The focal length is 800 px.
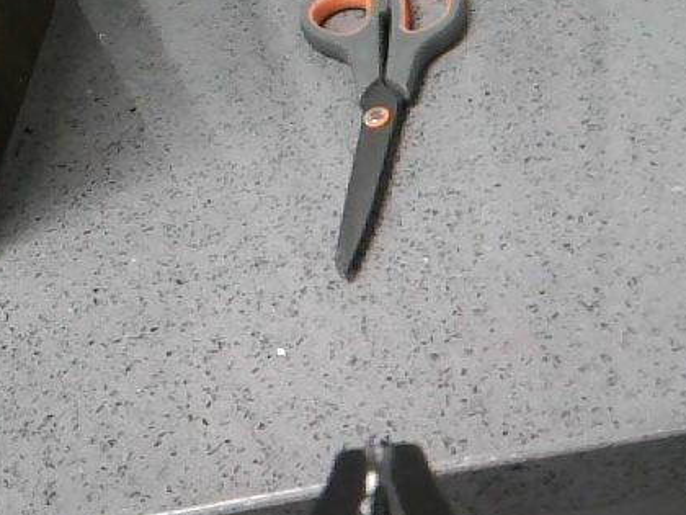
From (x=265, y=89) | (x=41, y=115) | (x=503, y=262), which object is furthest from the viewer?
(x=41, y=115)

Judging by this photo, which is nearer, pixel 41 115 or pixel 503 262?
pixel 503 262

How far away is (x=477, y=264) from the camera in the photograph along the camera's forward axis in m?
0.272

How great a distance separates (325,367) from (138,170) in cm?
15.0

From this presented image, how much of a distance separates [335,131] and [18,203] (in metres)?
0.144

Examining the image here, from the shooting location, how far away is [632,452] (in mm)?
219

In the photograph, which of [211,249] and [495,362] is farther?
[211,249]

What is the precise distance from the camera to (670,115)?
0.296m

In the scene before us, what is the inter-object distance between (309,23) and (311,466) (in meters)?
0.230

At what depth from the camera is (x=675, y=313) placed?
0.780ft

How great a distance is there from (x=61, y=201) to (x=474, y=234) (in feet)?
0.608

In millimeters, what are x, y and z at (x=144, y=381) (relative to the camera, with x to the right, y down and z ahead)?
(-67, 42, 275)

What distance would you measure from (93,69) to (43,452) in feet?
0.758

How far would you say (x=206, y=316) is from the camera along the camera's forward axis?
288mm

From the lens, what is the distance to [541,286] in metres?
0.258

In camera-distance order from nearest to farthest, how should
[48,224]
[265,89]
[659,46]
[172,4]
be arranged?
[659,46]
[48,224]
[265,89]
[172,4]

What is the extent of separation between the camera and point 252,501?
9.19 inches

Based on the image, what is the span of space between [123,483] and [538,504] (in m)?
0.127

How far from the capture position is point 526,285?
0.853ft

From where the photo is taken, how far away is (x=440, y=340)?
254mm

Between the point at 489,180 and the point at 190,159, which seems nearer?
the point at 489,180

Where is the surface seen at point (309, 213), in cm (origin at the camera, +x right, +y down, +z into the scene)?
(-1.3, -1.7, 31.1)

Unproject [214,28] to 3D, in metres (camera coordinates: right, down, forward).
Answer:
(-0.067, -0.119, 0.427)
